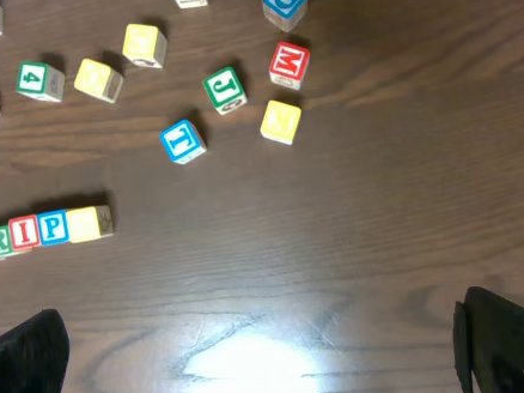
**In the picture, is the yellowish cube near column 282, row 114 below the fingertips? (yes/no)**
No

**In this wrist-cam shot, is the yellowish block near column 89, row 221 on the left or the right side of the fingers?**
Left

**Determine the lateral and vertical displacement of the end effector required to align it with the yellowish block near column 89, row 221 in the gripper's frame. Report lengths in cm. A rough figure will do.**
15cm to the left / 11cm down

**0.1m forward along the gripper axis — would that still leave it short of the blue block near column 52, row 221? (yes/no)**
Yes

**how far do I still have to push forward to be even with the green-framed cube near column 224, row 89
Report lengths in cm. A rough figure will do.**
~29cm

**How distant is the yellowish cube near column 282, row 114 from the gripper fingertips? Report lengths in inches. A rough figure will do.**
~11in

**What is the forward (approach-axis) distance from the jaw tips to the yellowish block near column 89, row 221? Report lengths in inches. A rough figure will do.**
~10in

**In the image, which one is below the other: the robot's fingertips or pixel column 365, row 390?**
Pixel column 365, row 390

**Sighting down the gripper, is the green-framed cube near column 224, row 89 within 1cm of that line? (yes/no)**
No

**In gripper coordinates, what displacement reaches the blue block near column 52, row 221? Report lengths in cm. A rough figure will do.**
19cm to the left / 11cm down / 25cm forward

